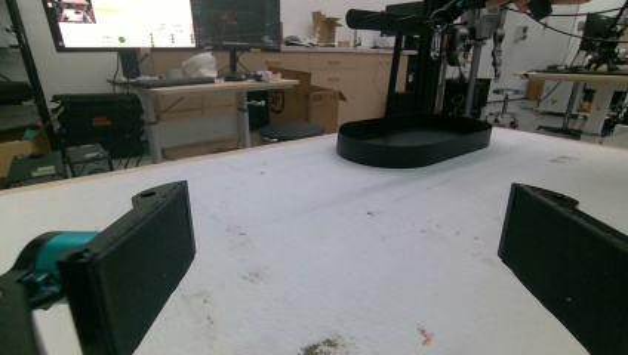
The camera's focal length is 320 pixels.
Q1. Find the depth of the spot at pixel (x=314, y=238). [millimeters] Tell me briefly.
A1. About 253 mm.

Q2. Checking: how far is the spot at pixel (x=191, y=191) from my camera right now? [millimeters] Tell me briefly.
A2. 337 mm.

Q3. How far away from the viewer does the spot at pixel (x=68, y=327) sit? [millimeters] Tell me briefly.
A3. About 168 mm from the camera.

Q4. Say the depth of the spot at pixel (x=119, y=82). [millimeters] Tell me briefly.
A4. It's 1494 mm away.

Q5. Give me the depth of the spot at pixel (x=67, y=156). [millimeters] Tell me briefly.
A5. 1476 mm from the camera.

